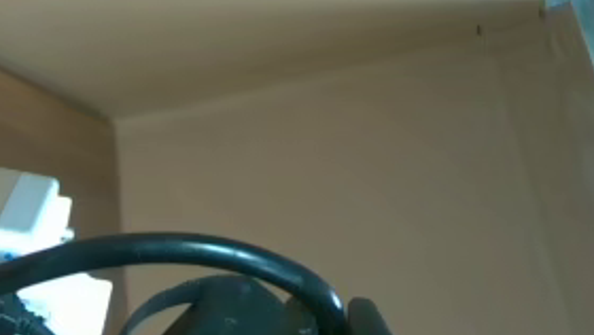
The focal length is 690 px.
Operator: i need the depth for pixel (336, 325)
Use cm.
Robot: About 9.1 cm
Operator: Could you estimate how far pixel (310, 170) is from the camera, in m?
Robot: About 1.084 m
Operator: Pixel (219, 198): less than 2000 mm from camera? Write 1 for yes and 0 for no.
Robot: 1
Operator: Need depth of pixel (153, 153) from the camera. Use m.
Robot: About 1.163 m
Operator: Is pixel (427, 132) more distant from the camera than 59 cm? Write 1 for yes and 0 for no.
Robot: 1
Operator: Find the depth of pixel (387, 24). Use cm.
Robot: About 100.3 cm
